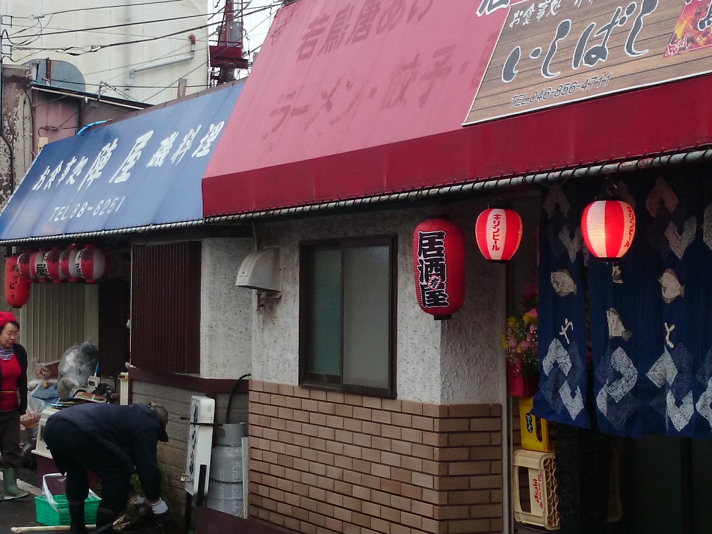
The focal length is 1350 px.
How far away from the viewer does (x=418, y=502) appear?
29.8 feet

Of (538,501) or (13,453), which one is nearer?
(538,501)

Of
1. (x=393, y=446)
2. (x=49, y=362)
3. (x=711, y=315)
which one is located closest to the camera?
(x=711, y=315)

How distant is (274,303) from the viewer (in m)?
11.3

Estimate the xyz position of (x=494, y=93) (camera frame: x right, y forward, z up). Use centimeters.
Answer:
(82, 798, 103)

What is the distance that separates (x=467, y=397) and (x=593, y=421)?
1.31m

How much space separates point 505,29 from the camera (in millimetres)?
8225

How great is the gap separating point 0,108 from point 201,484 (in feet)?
32.3

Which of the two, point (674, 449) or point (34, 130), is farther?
point (34, 130)

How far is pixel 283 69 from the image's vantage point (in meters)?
11.3

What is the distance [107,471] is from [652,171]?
6.70m

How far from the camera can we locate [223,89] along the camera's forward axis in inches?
540

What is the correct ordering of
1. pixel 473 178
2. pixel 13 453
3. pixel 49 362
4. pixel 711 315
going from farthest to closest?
pixel 49 362, pixel 13 453, pixel 473 178, pixel 711 315

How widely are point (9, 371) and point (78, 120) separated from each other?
7.12 meters

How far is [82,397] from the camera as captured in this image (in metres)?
13.8

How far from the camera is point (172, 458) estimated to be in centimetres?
1352

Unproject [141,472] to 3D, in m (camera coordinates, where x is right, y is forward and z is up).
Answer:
(-1.90, 11.99, -1.83)

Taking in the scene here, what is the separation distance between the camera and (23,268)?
58.3 ft

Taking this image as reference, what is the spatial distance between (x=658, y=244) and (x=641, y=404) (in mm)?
875

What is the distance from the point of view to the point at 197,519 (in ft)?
37.9

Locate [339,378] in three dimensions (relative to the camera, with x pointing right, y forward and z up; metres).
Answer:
(-0.13, 10.39, -0.86)

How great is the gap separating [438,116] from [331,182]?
1.26m
